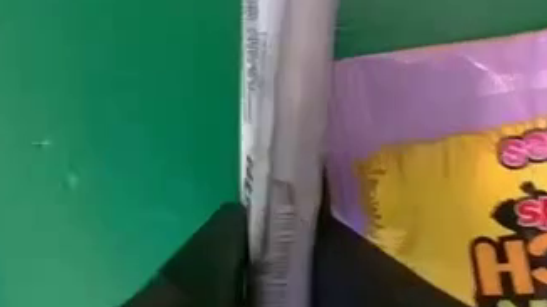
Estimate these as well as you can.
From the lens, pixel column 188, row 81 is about 108mm away.
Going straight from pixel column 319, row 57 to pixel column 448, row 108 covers 33mm.
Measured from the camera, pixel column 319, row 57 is 82mm away.
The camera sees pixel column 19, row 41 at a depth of 109mm.
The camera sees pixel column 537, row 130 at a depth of 100mm.
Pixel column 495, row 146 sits 101mm from the camera.
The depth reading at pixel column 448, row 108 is 102mm.
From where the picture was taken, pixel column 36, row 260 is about 119mm away.
